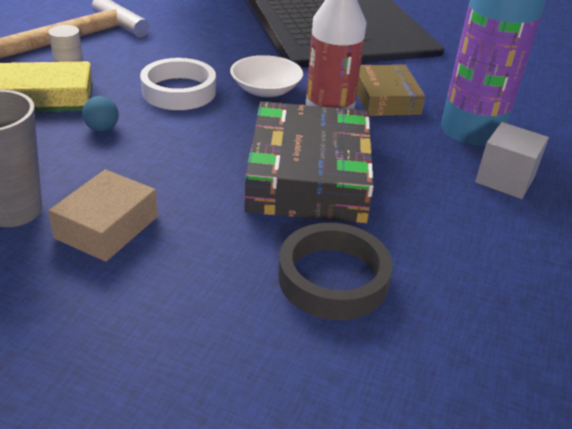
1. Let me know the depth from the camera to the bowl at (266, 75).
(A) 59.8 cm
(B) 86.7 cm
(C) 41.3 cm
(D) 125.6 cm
B
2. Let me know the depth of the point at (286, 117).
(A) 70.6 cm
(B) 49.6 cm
A
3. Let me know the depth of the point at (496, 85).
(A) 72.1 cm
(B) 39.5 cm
A
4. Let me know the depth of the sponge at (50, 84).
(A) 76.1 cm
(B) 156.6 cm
A
